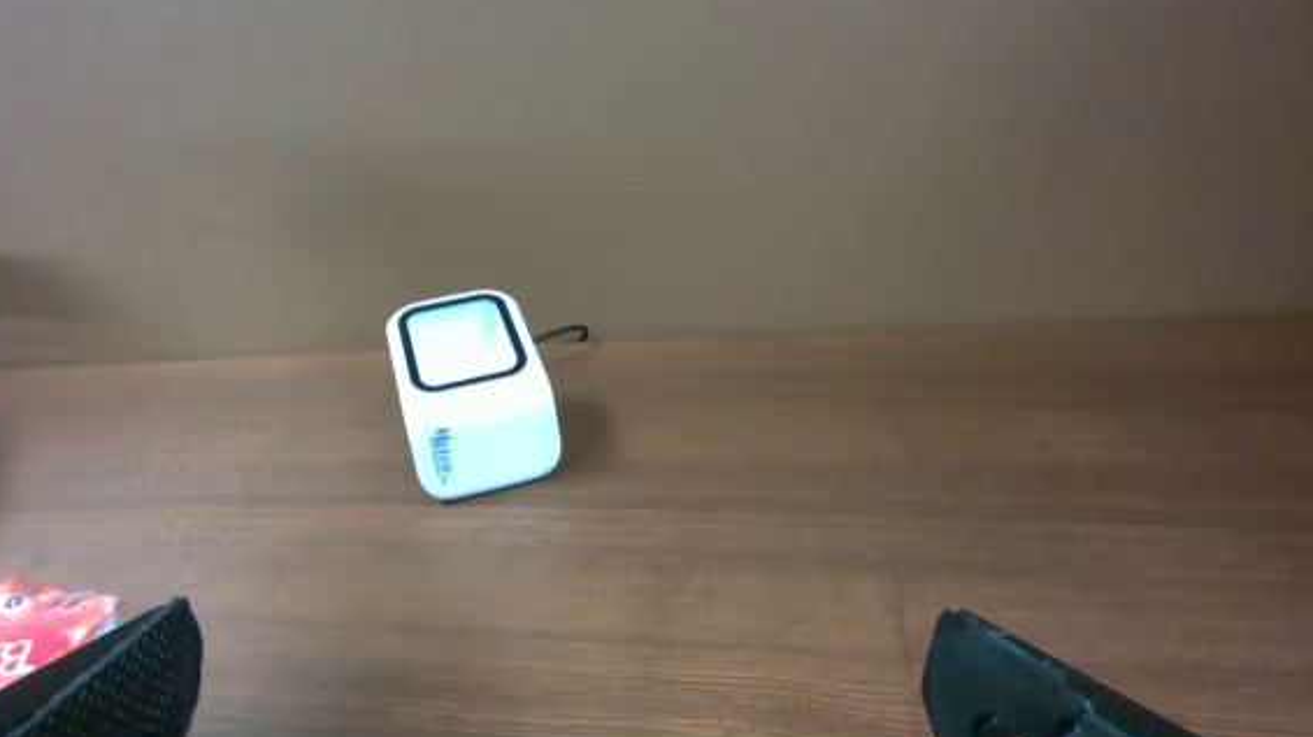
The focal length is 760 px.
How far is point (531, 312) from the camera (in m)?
0.64
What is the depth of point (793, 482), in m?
0.43
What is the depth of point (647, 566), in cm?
38.2
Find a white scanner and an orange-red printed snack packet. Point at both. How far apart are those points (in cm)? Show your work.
White scanner: at (468, 366), depth ≈ 46.2 cm
Orange-red printed snack packet: at (29, 640), depth ≈ 37.8 cm
Difference in the image plane ≈ 25.4 cm
Depth difference = 46.2 − 37.8 = 8.4 cm
Distance = √(difference in the image plane² + depth difference²) = √(25.4² + 8.4²) = 26.8 cm
